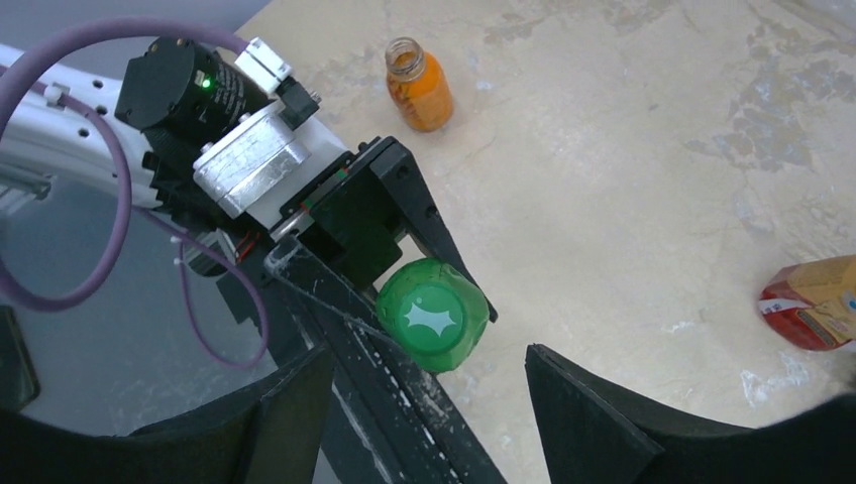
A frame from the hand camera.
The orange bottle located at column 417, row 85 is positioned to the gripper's left.
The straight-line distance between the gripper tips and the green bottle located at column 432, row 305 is 31 millimetres.
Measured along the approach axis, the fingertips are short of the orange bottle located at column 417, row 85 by 361 millimetres.
